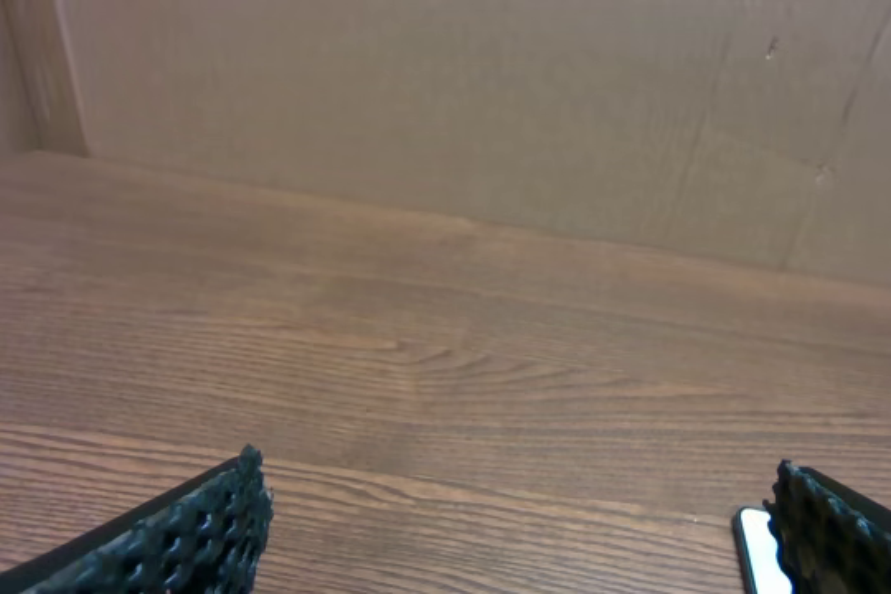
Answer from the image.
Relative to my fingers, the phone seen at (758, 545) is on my right.
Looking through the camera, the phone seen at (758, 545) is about 29 cm away.
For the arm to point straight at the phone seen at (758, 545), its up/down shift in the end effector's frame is 17 cm down.
